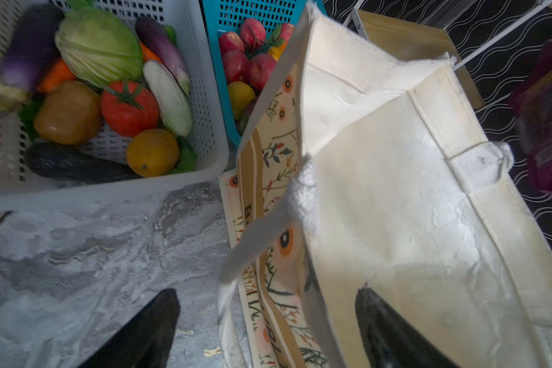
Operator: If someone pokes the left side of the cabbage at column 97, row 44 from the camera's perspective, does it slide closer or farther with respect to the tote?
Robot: Closer
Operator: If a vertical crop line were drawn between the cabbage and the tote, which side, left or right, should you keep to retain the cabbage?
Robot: Left
